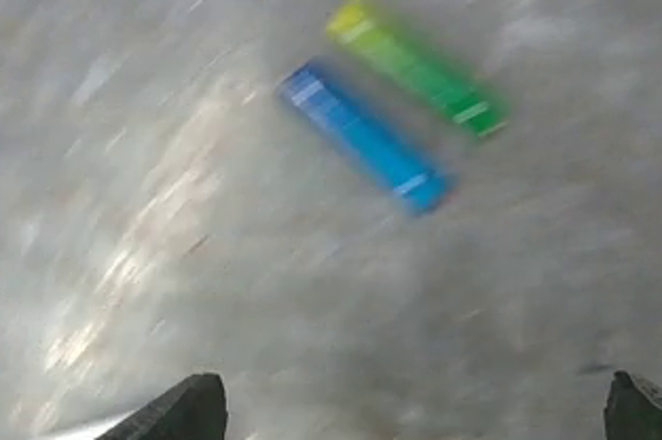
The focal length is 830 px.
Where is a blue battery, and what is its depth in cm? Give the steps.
Pixel: (311, 89)
Endpoints: (293, 73), (438, 200)
Apparent size = sqrt((438 - 293)^2 + (200 - 73)^2) = 193 px
Physical size: about 4.3 cm
Depth = focal length * physical size / apparent size = 830 * 4.3 / 193 = 18.5 cm
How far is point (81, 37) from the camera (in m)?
0.193
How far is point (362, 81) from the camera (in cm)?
19.3
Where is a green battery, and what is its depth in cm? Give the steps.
Pixel: (364, 28)
Endpoints: (338, 11), (501, 124)
Apparent size = sqrt((501 - 338)^2 + (124 - 11)^2) = 198 px
Physical size: about 4.4 cm
Depth = focal length * physical size / apparent size = 830 * 4.4 / 198 = 18.4 cm
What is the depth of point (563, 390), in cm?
20.1
